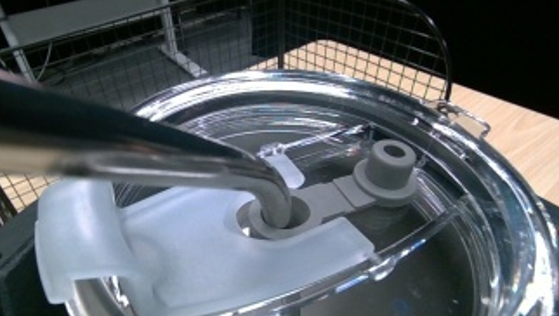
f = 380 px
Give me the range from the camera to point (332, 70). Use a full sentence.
The distance between the lens and point (332, 70) is 614 mm.
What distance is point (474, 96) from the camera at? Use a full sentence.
Looking through the camera, point (474, 96) is about 534 mm away.
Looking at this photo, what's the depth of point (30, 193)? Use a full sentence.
As far as I can tell, point (30, 193) is 374 mm from the camera.
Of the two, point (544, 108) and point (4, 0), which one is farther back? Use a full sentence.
From the camera's viewpoint, the farther of point (544, 108) and point (4, 0) is point (4, 0).
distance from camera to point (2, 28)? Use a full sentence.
Point (2, 28) has a depth from the camera of 1528 mm.
